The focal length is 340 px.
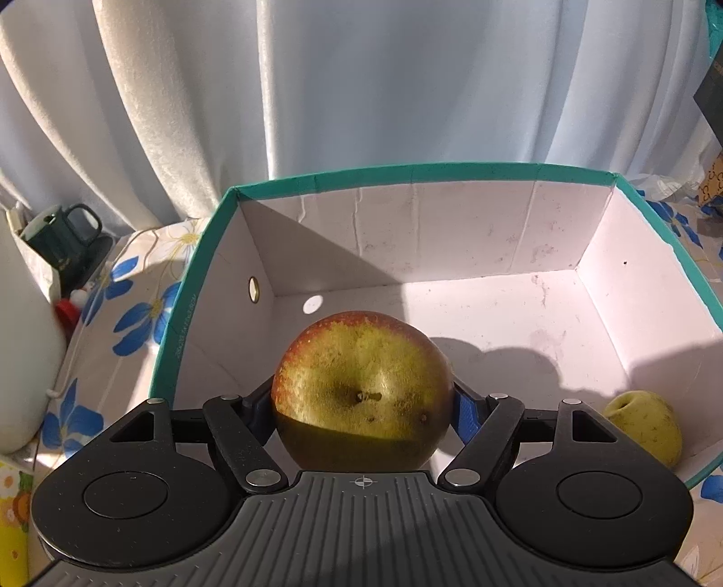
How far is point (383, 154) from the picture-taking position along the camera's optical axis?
0.338 meters

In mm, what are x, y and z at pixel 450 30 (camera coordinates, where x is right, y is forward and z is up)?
(84, 236, 252)

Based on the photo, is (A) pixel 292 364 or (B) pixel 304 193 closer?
(A) pixel 292 364

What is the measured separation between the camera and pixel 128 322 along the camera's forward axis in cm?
27.3

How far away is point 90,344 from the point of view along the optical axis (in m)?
0.257

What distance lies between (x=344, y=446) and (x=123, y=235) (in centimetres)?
43.7

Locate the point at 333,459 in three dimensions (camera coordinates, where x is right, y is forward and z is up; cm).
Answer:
(-0.9, 9.8, -5.1)

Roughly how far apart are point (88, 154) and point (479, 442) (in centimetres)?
42.2

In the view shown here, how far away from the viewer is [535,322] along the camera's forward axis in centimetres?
24.0

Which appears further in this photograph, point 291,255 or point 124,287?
point 124,287

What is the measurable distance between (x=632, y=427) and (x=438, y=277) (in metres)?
0.187

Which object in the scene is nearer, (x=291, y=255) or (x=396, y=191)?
(x=396, y=191)

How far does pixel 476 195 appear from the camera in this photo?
21.2 cm

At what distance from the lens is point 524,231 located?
237mm

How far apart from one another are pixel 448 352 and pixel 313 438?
0.504ft

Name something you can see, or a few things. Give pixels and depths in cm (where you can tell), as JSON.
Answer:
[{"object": "yellow-green apple", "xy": [362, 375], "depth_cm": 10.5}, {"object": "dark green mug", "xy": [63, 235]}, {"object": "small yellow-green fruit", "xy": [646, 427]}, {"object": "white container", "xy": [23, 361]}]

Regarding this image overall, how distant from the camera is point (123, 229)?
0.362 metres

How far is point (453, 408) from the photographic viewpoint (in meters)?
0.116
